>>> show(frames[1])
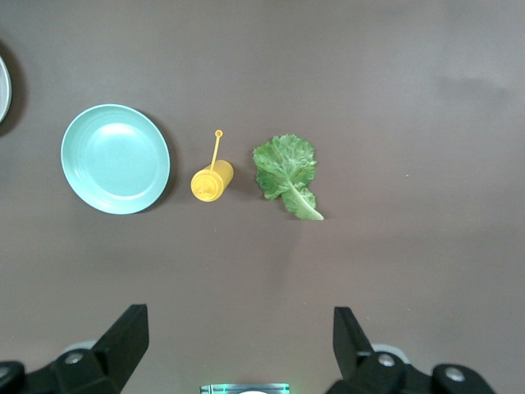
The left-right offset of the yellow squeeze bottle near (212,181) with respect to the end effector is 6.1 cm left.
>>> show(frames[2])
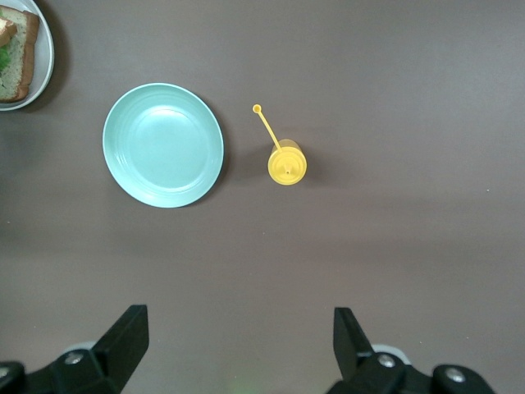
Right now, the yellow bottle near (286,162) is 24.3 cm from the gripper tips.
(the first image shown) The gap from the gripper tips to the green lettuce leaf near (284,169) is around 43.2 cm.
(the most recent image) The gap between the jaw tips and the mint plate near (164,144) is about 42.5 cm.
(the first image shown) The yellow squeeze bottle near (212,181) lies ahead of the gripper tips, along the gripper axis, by 29.6 cm.
